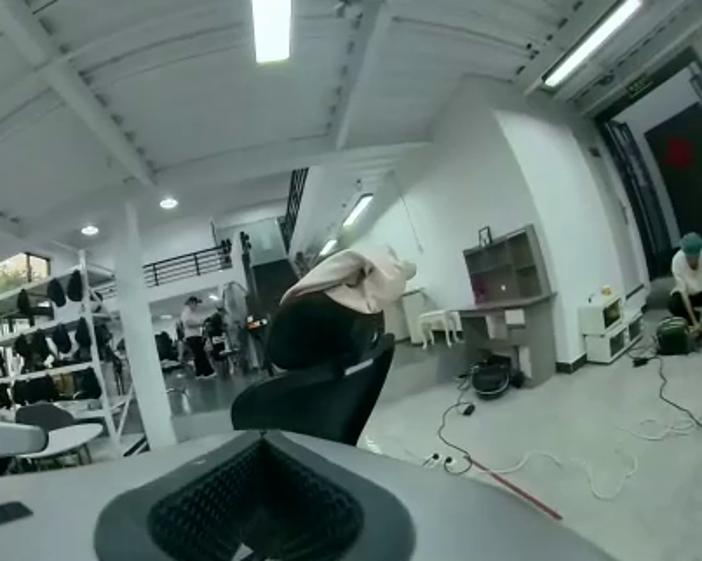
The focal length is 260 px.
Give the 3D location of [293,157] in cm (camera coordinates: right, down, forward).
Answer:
(-56.7, -135.0, 271.5)

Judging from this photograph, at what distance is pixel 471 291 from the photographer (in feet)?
10.77

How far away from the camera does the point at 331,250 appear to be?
19.202 ft

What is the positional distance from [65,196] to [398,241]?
4756 millimetres

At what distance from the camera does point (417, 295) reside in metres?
4.00

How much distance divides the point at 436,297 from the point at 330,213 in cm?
259.3

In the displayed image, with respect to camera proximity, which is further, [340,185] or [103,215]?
[340,185]

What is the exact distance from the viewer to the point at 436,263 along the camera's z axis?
3.78 meters

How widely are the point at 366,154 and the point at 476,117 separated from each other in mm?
1268

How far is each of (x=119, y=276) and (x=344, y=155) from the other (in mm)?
2826

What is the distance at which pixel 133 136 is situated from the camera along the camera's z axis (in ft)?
5.53

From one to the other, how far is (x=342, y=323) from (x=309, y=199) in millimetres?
4303

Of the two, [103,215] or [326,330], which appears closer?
[326,330]

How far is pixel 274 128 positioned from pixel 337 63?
0.91 m

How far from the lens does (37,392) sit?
1.13 metres

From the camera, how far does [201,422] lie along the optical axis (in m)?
2.11

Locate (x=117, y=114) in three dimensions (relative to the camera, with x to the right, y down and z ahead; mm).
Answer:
(-1734, -1425, 1381)

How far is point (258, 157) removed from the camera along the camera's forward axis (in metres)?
2.61

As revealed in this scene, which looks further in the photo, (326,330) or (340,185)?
(340,185)

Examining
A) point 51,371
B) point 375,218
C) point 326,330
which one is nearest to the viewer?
point 326,330

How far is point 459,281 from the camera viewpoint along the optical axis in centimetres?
343.9

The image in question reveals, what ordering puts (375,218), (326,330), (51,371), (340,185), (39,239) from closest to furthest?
1. (326,330)
2. (51,371)
3. (39,239)
4. (340,185)
5. (375,218)

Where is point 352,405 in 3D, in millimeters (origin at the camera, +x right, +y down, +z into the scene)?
(17, 346, 705)
